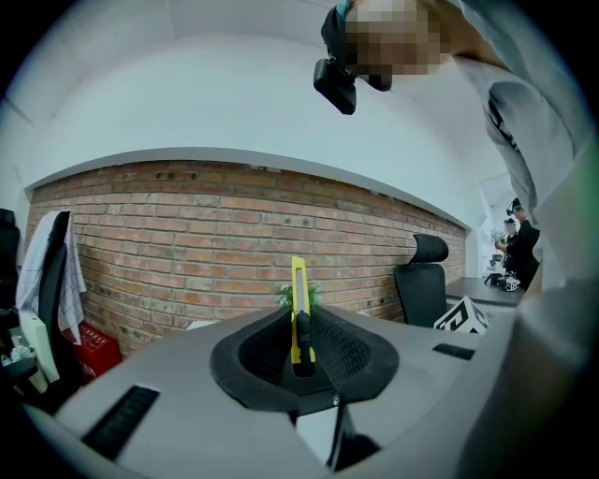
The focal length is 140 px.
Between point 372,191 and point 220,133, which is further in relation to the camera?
point 372,191

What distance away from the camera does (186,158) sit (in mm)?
483

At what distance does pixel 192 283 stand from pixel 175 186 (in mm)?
446

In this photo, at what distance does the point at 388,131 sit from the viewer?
29.66 inches

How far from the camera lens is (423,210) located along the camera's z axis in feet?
3.302

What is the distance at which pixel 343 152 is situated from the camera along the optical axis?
603mm

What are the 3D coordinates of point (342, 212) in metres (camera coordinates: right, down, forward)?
(0.221, -0.133, 0.735)

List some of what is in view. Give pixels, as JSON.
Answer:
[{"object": "knife", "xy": [298, 304]}]

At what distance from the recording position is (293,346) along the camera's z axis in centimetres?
10.0

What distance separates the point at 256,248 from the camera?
0.588 metres

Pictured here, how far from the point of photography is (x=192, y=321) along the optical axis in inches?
18.52

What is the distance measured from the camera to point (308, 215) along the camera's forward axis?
0.675 m

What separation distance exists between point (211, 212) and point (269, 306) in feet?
1.573

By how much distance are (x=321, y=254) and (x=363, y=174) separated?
1.460 ft

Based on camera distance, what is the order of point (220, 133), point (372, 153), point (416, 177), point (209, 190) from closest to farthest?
point (220, 133) → point (209, 190) → point (372, 153) → point (416, 177)

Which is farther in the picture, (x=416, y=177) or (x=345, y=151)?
(x=416, y=177)

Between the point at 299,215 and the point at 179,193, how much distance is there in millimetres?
573

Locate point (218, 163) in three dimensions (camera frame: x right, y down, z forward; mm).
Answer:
(-393, -356, 574)
